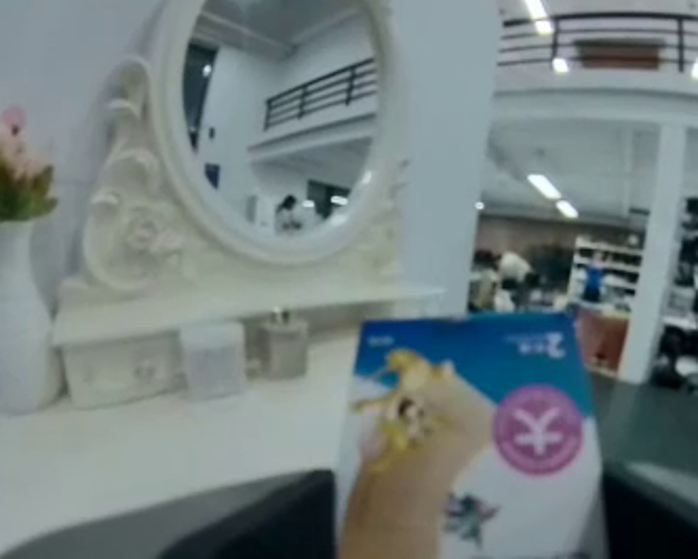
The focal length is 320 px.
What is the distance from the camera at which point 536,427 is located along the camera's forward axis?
2.87 inches

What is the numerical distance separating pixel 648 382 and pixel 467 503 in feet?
9.954

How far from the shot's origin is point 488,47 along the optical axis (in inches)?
41.36

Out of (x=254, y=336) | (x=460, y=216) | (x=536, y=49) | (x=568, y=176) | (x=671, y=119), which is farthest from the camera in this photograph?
(x=568, y=176)

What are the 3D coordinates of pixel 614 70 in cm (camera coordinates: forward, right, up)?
(186.6, 206.8, 193.8)

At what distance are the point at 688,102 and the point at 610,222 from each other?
2579 mm

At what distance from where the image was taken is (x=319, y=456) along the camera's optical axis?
279 mm

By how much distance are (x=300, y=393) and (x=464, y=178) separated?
960mm

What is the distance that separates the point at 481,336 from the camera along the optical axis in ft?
0.308

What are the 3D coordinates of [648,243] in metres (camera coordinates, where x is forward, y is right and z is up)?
(1.774, 2.297, 0.366)

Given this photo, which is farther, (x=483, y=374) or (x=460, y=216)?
(x=460, y=216)

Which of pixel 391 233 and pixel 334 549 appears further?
pixel 391 233

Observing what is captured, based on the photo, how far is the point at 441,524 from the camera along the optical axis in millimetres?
70

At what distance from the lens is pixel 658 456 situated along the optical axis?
3.069 feet

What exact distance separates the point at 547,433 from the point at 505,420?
13 millimetres

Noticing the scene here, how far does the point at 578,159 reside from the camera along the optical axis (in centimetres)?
326.2

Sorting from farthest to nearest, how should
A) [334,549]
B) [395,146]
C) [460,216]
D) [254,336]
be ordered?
[460,216] > [395,146] > [254,336] > [334,549]

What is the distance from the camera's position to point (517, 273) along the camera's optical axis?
14.317ft

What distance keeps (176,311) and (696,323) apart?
122.23 inches

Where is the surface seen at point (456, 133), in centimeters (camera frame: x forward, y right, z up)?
(98.0, 32.6, 49.3)

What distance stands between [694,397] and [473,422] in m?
3.082

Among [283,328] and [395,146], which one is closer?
[283,328]

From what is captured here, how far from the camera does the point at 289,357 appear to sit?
44.6 centimetres
